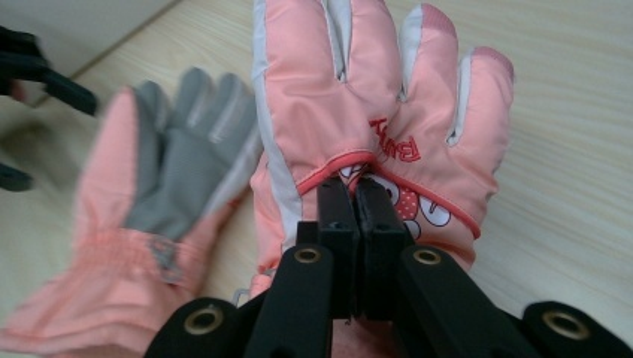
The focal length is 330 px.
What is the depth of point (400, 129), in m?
0.12
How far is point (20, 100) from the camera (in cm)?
26.6
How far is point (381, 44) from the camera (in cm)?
12.0
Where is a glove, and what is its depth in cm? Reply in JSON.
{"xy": [170, 167], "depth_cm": 20.4}
